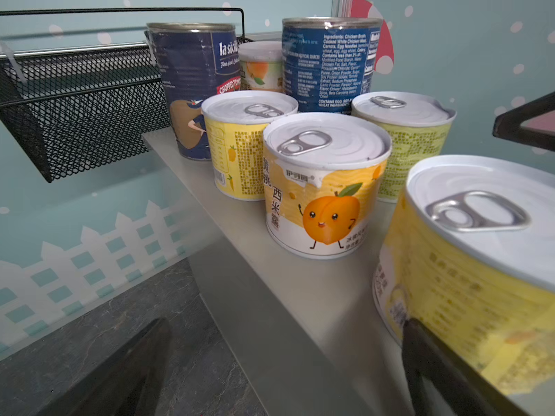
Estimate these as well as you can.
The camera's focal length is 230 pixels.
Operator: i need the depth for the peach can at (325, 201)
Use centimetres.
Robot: About 12.1 centimetres.
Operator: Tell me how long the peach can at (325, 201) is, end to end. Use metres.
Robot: 0.095 metres or so.
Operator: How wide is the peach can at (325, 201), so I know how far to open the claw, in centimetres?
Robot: I'd put it at 6.6 centimetres.
